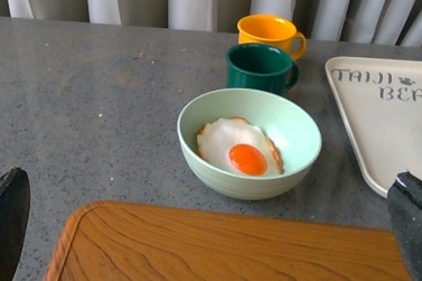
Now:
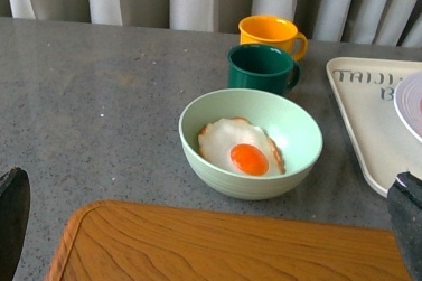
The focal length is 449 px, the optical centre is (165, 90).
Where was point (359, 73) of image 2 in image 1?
[358, 72]
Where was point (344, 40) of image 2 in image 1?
[343, 40]
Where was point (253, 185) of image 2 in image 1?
[252, 185]
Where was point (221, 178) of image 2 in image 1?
[219, 178]
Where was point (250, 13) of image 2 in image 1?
[248, 13]
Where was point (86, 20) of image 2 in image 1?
[85, 20]
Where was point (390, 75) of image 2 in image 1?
[389, 74]
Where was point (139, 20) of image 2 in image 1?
[137, 20]
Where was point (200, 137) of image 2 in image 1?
[199, 137]
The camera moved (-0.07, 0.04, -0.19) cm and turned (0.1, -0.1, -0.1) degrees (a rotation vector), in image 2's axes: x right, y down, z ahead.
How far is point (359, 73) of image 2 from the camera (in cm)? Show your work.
Same point in image 1: (358, 72)
Lens distortion: small
Corrected for the turn = (358, 72) rotated by (-0.1, 0.1, 0.1) degrees = (359, 73)
Shift in x = 359 - 359 = 0 px, too small to triangulate
Estimated depth ~ 61.5 cm
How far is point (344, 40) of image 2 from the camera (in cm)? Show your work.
Same point in image 1: (343, 40)
Lens distortion: small
Corrected for the turn = (343, 40) rotated by (-0.1, 0.1, 0.1) degrees = (344, 41)
Shift in y = 41 - 40 = 1 px, too small to triangulate
Estimated depth ~ 71.5 cm
